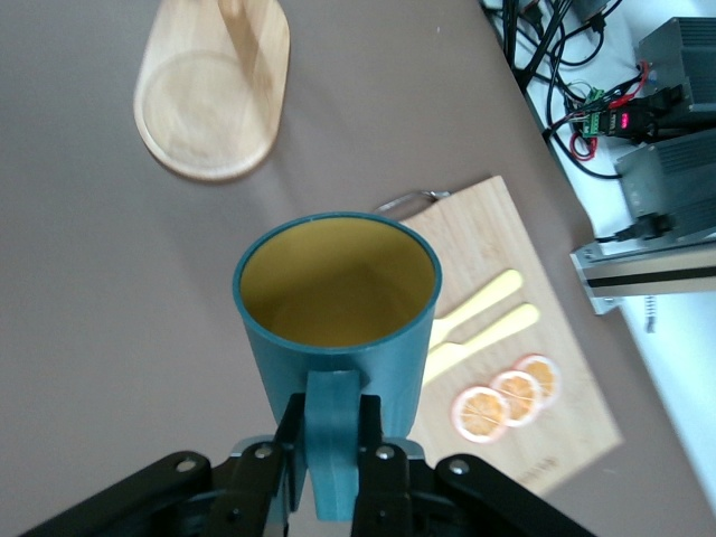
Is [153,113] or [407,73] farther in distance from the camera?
[407,73]

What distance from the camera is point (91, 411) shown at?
1.270ft

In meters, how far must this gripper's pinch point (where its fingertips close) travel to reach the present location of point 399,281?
0.073

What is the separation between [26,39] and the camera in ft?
1.324

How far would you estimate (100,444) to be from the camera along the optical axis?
15.20 inches

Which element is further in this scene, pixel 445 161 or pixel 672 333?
pixel 672 333

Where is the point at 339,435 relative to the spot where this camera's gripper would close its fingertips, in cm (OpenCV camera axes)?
(0.4, -1.2, -3.1)

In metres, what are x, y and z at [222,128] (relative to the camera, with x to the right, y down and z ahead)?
(-0.138, -0.143, 0.426)

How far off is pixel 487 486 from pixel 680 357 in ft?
1.886

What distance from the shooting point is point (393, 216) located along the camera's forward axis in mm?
462

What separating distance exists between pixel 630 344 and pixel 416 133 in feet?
1.169

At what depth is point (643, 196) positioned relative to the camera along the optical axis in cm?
52.2

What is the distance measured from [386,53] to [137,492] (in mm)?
493

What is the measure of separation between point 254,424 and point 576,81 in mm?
556

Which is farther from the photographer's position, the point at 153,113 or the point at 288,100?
the point at 288,100

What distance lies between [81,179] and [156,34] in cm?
15.9

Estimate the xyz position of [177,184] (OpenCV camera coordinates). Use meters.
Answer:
(-0.180, -0.087, 0.421)

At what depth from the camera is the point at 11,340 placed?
378 millimetres

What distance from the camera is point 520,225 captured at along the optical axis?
48.1cm

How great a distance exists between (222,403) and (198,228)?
0.556ft

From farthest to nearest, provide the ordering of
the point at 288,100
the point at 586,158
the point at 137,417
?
the point at 586,158
the point at 288,100
the point at 137,417

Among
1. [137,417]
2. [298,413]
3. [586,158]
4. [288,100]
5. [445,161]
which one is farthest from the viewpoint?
[586,158]

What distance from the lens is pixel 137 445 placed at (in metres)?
0.392

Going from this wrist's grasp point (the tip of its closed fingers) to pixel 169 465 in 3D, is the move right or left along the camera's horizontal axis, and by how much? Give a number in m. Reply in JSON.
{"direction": "left", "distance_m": 0.039}

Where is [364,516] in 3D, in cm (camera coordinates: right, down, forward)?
(0.1, 4.9, 8.6)

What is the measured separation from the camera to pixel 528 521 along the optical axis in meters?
0.090

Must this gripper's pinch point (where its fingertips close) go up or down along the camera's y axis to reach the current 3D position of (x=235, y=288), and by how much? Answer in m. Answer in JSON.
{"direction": "up", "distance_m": 0.057}
